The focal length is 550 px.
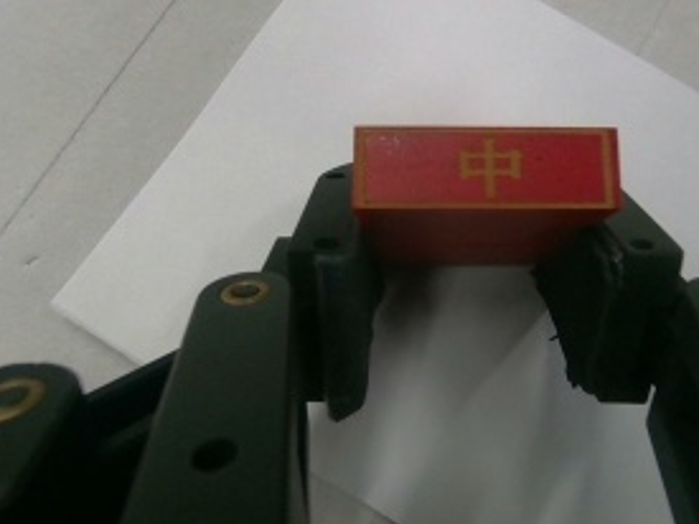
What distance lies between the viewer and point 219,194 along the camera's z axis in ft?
0.372

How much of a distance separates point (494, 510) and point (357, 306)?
2.02 inches

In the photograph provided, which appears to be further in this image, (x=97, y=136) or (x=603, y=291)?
(x=97, y=136)

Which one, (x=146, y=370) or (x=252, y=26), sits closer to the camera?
(x=146, y=370)

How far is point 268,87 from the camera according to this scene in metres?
0.116

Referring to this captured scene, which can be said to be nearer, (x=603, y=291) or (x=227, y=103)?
(x=603, y=291)

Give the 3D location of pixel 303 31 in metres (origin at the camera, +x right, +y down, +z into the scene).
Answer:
(-0.009, -0.048, 0.118)

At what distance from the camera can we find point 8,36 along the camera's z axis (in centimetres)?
12.5

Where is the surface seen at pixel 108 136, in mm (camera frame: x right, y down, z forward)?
(-49, -26, 119)

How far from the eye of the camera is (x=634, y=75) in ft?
0.361

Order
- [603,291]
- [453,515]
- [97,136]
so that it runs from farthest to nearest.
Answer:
[97,136] → [453,515] → [603,291]

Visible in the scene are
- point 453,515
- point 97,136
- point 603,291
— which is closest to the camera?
point 603,291

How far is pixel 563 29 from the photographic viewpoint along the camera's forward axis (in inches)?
4.46

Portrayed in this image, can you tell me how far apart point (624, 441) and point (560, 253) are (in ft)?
0.135

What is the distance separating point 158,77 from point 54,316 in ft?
0.171

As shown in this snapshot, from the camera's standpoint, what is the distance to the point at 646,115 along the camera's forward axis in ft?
0.356

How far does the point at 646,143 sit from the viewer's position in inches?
4.23

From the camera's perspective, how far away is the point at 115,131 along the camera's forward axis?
0.119m

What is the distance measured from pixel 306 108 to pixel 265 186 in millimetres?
18

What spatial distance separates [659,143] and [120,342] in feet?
0.374

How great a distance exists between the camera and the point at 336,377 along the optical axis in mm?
81

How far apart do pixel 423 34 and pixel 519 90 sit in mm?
24

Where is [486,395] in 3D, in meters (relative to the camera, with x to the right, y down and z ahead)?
(0.026, 0.025, 0.102)
